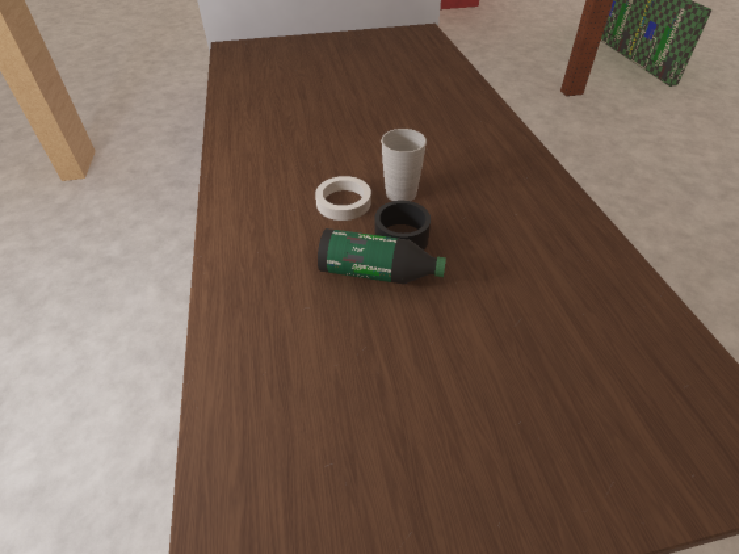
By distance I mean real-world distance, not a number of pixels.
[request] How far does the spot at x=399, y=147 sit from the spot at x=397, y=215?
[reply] around 5.5 inches
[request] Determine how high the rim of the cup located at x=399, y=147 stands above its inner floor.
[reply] around 4.4 inches
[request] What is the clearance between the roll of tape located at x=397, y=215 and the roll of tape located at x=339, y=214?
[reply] around 1.8 inches
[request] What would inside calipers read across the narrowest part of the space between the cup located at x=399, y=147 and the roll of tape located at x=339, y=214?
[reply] around 1.2 inches
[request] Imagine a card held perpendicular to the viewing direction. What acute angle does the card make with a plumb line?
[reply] around 48°
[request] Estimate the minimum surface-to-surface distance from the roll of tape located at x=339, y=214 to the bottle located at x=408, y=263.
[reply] around 3.1 inches
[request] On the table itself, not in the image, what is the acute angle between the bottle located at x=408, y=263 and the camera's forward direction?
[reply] around 77°
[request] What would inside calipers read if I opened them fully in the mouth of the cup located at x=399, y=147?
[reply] around 2.9 inches
